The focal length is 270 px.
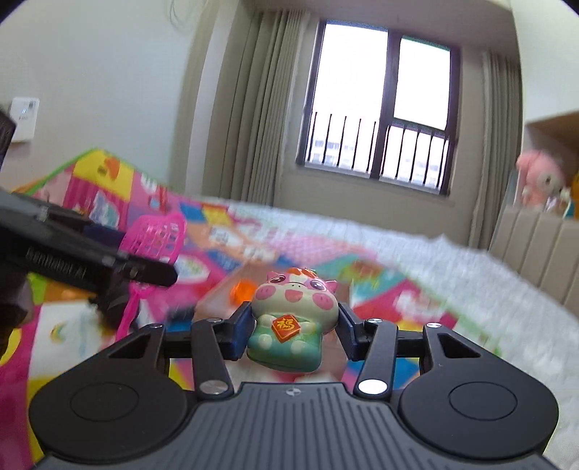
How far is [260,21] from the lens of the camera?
73.20 inches

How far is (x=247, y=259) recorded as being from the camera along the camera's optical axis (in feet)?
2.214

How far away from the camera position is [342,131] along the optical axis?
2.153m

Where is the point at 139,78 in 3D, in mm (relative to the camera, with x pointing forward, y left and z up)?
(1037, 803, 868)

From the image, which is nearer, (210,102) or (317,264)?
(317,264)

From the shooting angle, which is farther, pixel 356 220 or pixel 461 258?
pixel 356 220

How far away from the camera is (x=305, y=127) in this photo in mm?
2174

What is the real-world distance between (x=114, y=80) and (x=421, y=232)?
239.8 centimetres

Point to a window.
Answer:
[380, 109]

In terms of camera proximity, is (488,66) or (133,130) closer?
(133,130)

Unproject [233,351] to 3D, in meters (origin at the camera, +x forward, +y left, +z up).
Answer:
(0.094, 0.023, -0.040)

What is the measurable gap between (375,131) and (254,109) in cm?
103.8

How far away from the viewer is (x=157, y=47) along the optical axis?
3.428ft

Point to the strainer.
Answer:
(156,235)

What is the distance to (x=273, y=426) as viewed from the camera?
44mm

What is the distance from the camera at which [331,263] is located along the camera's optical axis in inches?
28.19

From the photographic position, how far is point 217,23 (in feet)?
4.340

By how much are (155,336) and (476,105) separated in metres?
2.643

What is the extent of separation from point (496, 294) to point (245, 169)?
200.5 cm
